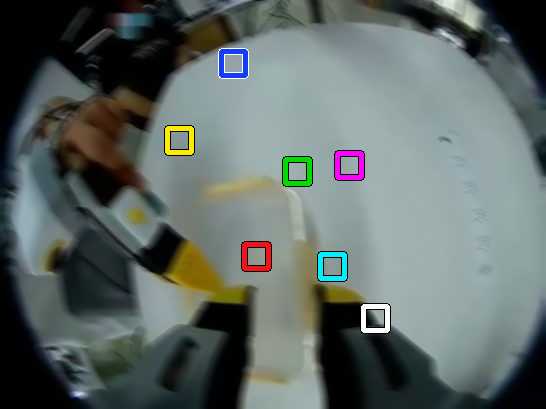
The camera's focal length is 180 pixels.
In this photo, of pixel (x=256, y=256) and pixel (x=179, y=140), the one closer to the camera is pixel (x=256, y=256).
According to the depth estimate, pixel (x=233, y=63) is 12.8 in from the camera.
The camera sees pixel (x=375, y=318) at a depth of 6.1 in.
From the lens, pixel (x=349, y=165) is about 8.0 in away.
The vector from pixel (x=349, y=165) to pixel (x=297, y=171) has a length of 2.5 in.
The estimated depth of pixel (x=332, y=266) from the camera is 7.2 in.
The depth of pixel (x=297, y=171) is 8.5 in.
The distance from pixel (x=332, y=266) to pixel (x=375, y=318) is 3.4 in.
